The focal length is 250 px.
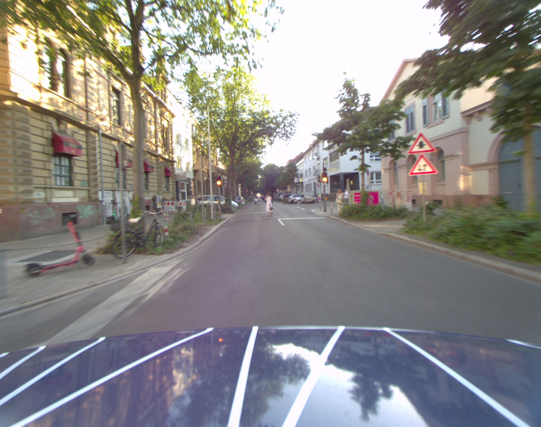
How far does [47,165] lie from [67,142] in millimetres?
1360

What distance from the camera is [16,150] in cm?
825

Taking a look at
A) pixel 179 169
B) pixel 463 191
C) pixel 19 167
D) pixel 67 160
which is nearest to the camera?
pixel 19 167

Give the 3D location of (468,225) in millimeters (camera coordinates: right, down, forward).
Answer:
(4905, 275, 6696)

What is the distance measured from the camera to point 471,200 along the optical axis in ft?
48.5

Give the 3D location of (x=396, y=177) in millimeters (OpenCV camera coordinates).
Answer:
(10737, -3158, 22502)

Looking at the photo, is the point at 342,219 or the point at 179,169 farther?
the point at 179,169

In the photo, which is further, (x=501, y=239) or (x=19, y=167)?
(x=19, y=167)

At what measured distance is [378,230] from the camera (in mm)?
11312

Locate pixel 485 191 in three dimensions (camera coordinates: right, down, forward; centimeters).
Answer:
(1113, -118, 1398)

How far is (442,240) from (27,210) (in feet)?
44.9

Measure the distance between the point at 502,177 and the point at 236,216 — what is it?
16294 millimetres

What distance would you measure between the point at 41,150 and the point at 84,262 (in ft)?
24.4

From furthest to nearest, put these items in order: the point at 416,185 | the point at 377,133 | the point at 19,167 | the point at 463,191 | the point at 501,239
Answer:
the point at 416,185
the point at 463,191
the point at 377,133
the point at 19,167
the point at 501,239

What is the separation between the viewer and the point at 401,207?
52.5ft

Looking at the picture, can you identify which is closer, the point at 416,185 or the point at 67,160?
the point at 67,160

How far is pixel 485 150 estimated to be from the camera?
1376 centimetres

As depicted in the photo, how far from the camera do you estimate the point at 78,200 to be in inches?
453

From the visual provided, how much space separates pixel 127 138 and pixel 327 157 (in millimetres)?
31455

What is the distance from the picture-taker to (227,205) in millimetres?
23849

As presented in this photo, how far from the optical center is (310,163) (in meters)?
54.1

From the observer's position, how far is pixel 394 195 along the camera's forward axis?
17.2 meters

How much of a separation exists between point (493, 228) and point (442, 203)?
1145 centimetres
